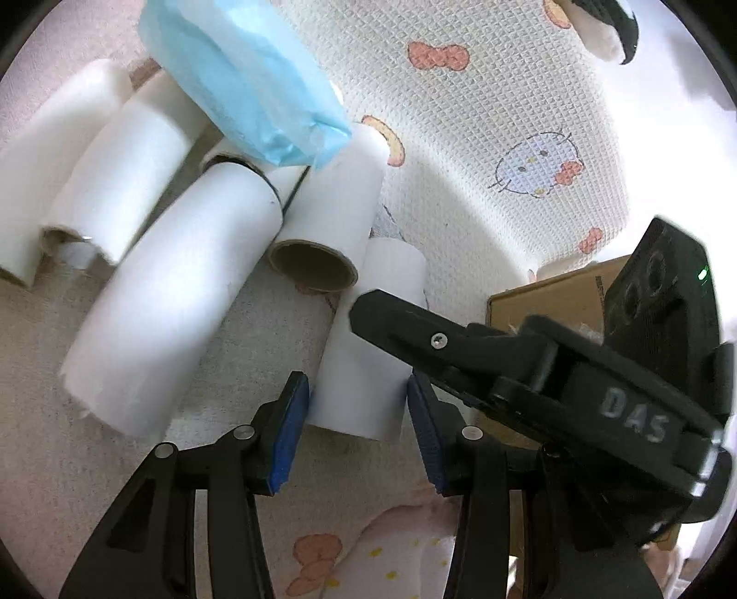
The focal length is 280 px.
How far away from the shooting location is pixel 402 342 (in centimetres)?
9.4

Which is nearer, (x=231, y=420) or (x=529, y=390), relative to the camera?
(x=529, y=390)

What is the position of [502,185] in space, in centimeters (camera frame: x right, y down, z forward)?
(17.5, -15.1, 29.9)

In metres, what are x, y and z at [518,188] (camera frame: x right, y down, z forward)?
(0.197, -0.150, 0.296)

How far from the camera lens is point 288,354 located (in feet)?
0.49

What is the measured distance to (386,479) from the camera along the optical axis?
0.17 m

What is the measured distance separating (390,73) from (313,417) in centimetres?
28.2

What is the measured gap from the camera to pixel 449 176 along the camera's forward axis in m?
0.30

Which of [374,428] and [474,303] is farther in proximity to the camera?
[474,303]

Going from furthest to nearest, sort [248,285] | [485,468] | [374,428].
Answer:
[248,285], [374,428], [485,468]

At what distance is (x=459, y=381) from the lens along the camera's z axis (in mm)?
82

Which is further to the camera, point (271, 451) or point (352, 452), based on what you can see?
point (352, 452)

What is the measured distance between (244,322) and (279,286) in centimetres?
3.0

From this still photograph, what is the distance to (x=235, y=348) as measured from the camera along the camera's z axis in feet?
0.43

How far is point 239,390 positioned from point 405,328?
9.0 cm

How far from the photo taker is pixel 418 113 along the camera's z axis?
0.24 m

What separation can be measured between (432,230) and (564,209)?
0.23 m

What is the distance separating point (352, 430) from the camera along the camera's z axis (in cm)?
11.1

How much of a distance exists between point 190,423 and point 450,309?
0.701 ft

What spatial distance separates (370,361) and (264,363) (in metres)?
0.06

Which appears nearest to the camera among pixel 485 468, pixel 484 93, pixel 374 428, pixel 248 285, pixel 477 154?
pixel 485 468

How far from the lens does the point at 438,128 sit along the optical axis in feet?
0.81

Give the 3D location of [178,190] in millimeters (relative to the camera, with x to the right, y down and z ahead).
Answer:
(-100, -64, 121)
